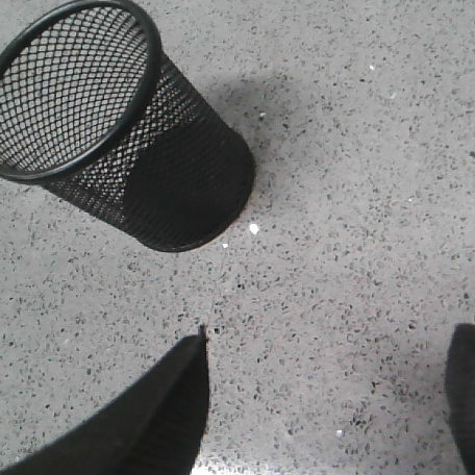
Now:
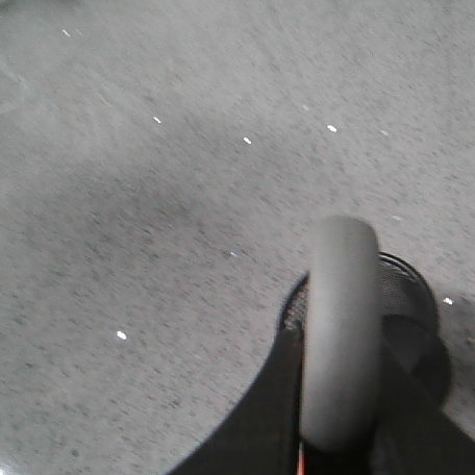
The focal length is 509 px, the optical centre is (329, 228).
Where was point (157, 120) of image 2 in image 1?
out of view
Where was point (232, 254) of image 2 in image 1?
out of view
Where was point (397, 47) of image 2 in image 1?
out of view
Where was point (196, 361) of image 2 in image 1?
out of view
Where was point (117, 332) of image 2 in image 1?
out of view
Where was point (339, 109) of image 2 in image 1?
out of view
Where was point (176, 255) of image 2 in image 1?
out of view
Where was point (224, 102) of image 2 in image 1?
out of view
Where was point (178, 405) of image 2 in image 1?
out of view
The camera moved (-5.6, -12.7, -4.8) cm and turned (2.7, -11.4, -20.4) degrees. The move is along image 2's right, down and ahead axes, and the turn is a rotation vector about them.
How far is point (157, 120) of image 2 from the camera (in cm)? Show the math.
In image 1: out of view, so can't triangulate
Estimated depth ≈ 58.4 cm
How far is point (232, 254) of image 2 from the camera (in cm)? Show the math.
In image 1: out of view, so can't triangulate
Estimated depth ≈ 45.0 cm
